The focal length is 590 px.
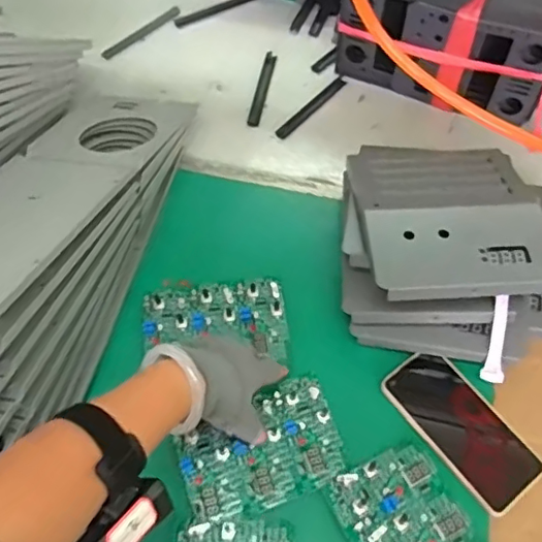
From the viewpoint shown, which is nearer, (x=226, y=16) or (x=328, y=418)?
(x=328, y=418)

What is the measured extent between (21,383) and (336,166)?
0.455 metres

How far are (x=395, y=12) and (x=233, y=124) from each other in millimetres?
254

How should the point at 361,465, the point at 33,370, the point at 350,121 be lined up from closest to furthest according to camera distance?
the point at 33,370 → the point at 361,465 → the point at 350,121

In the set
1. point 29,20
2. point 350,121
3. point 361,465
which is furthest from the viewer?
point 29,20

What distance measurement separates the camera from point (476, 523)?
53.0 cm

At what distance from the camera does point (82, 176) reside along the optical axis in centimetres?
59.8

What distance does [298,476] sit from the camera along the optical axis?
549 millimetres

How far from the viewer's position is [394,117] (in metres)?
0.805

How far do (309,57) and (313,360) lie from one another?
482mm

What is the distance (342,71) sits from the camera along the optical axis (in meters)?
0.844

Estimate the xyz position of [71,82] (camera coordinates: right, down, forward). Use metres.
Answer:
(-0.249, -0.237, 0.739)

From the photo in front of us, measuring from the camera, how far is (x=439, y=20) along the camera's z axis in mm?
707

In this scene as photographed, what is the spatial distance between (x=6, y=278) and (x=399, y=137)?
527 millimetres

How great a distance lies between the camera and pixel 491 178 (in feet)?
2.031

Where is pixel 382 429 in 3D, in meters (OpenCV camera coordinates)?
(0.108, 0.153, 0.574)

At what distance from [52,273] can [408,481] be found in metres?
0.368

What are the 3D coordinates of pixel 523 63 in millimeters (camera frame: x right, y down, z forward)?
(318, -261, 718)

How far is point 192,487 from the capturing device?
541mm

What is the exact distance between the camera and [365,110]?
812mm

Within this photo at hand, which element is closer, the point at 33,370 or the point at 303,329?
the point at 33,370

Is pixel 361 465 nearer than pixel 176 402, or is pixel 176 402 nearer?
pixel 176 402

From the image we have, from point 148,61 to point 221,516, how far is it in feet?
2.089
